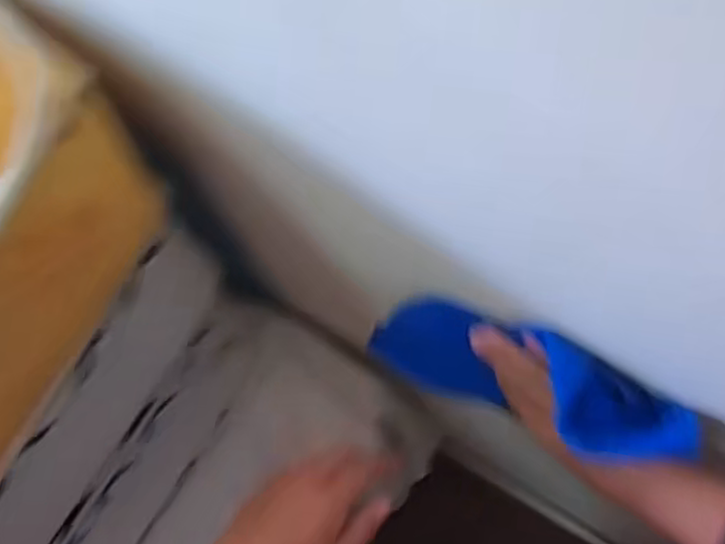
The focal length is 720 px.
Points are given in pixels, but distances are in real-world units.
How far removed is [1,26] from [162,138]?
13.9 centimetres

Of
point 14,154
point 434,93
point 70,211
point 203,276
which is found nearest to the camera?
point 14,154

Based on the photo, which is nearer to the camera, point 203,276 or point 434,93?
point 203,276

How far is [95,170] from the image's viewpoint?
54.3 cm

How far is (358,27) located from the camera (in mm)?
1209

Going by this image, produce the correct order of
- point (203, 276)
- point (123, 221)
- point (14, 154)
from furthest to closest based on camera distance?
point (203, 276) > point (123, 221) > point (14, 154)

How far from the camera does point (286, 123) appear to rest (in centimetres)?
122.6

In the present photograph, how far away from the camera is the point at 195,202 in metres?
0.692

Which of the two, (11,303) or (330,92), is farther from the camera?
(330,92)

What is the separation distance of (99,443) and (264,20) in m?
0.702

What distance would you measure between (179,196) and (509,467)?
867 mm

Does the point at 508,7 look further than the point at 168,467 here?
Yes

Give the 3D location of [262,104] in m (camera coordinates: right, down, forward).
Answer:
(-0.164, -0.275, 1.200)

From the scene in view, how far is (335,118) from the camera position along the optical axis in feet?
4.128

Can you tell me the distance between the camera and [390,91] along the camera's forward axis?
126.5cm

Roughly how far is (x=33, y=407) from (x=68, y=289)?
11.1 centimetres

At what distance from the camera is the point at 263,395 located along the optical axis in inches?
41.74

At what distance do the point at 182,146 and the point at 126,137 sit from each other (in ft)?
0.214

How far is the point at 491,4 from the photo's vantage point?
120.8 cm

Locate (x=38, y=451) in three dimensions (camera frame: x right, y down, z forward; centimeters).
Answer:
(-28.1, 15.6, 64.3)

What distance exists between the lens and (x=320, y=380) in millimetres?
1063

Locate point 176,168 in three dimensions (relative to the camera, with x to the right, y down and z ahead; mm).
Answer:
(-161, -90, 636)

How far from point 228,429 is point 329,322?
0.216m
